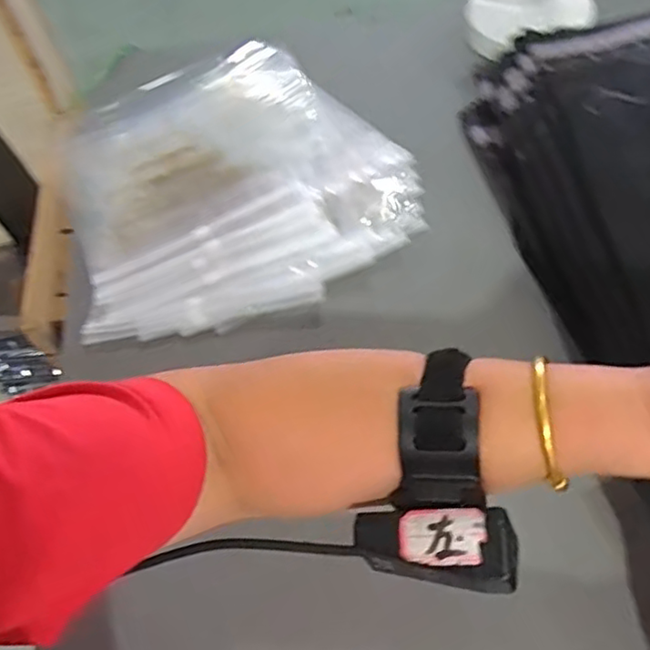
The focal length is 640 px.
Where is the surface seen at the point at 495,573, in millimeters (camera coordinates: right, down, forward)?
(71, 104, 269)

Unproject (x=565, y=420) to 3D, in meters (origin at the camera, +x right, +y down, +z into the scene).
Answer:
(0.104, 0.041, 0.276)

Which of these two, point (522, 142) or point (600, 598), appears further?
point (522, 142)

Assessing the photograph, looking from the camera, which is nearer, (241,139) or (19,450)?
(19,450)

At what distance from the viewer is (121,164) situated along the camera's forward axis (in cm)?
62.0

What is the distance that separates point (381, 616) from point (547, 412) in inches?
7.52

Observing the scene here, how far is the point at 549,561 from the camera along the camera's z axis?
1.311 feet

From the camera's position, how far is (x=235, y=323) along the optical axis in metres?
0.510

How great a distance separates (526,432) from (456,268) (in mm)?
257

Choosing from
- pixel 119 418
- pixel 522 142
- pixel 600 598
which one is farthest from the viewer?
pixel 522 142

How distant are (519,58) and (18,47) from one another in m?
0.456

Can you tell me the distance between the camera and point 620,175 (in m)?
0.457

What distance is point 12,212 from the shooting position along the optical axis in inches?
32.30

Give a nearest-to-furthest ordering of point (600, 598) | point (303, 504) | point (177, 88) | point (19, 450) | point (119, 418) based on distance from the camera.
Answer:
point (19, 450) < point (119, 418) < point (303, 504) < point (600, 598) < point (177, 88)

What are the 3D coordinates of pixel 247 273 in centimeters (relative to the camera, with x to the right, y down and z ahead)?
(-6.3, -4.2, 51.9)

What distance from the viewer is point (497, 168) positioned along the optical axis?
545 millimetres

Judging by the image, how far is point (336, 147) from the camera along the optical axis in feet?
2.002

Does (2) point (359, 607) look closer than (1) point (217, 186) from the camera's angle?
Yes

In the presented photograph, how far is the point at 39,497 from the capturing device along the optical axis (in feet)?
0.766

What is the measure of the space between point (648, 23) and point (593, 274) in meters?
0.241

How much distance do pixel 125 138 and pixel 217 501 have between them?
431 millimetres

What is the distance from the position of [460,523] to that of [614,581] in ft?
0.610

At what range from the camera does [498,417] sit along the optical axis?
28.2 cm
